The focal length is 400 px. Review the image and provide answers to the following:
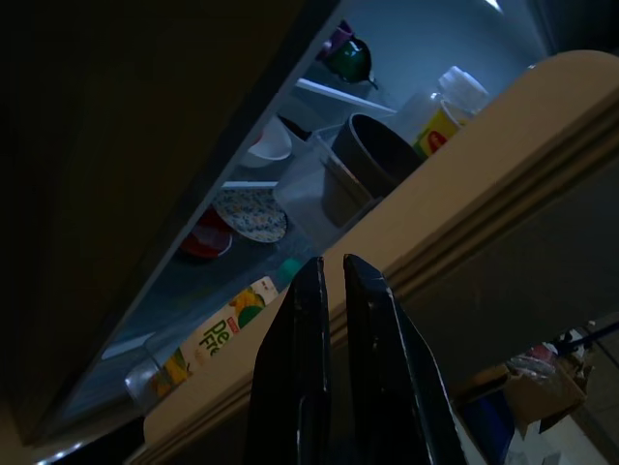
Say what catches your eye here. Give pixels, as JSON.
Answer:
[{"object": "juice carton", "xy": [218, 333]}, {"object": "patterned plate", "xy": [250, 213]}, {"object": "white bowl", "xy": [266, 145]}, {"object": "dark pot", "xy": [372, 159]}]

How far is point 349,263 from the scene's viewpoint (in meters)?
0.101

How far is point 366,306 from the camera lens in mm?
81

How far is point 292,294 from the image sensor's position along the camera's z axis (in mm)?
89

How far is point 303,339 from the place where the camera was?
75mm

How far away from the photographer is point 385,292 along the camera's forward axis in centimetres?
8.6

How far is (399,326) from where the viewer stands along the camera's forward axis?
77 mm
